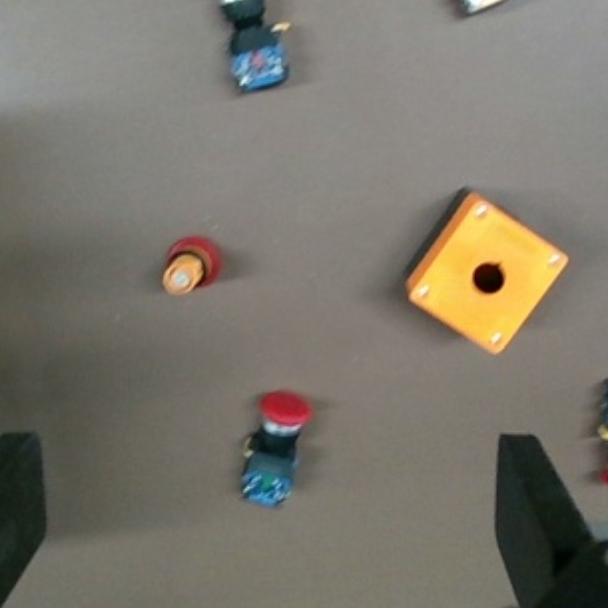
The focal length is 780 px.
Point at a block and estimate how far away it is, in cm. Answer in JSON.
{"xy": [481, 274], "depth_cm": 50.5}
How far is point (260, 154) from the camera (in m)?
0.548
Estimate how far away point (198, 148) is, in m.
0.548
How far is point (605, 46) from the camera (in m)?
0.531
